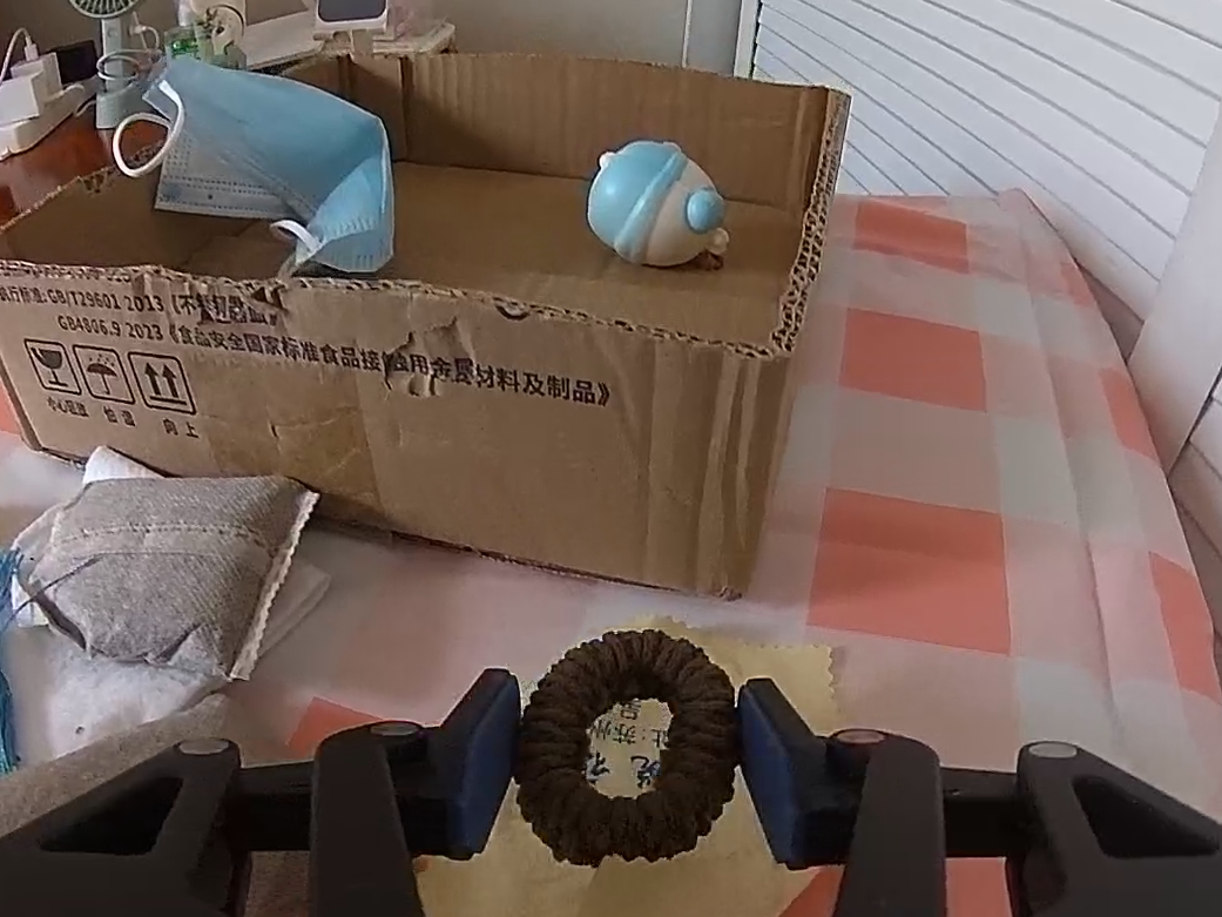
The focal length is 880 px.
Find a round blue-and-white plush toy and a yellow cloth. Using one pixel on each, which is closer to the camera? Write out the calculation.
Round blue-and-white plush toy: at (656, 208), depth ≈ 30.7 cm
Yellow cloth: at (728, 887), depth ≈ 16.5 cm
Depths: 16.5 < 30.7
Answer: yellow cloth
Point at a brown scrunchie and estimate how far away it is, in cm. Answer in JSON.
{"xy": [585, 823], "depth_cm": 11.5}
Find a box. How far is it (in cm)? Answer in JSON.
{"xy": [526, 393], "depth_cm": 19.3}
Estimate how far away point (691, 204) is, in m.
0.31
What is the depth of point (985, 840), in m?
0.09
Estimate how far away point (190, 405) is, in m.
0.22
